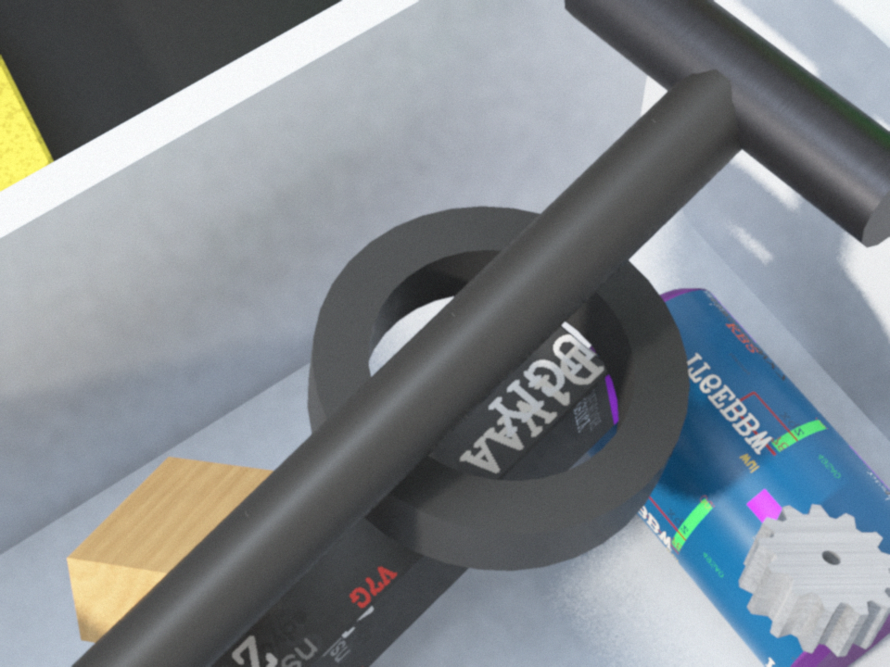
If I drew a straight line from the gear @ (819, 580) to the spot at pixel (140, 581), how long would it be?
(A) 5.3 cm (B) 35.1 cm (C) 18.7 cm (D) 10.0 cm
(C) 18.7 cm
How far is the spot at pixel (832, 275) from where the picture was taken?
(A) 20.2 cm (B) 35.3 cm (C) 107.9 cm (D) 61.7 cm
(D) 61.7 cm
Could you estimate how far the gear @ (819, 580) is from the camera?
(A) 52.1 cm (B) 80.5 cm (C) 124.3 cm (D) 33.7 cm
(A) 52.1 cm
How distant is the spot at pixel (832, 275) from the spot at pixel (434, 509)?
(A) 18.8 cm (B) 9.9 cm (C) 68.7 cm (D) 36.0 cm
(A) 18.8 cm
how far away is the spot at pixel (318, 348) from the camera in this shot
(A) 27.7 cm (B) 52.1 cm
(B) 52.1 cm
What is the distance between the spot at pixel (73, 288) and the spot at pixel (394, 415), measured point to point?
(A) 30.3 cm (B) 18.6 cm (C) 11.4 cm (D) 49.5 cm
(C) 11.4 cm
